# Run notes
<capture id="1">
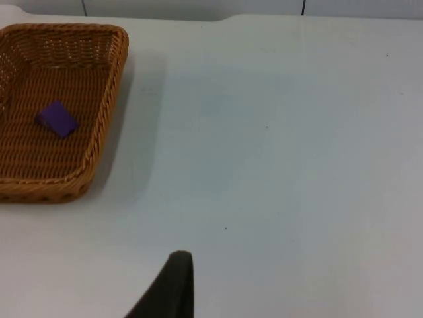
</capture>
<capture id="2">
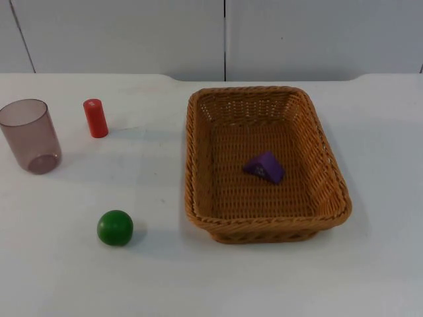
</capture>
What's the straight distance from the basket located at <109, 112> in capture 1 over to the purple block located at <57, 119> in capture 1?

73 millimeters

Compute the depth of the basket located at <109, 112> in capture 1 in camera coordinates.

499 millimeters

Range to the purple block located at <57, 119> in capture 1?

517 millimeters

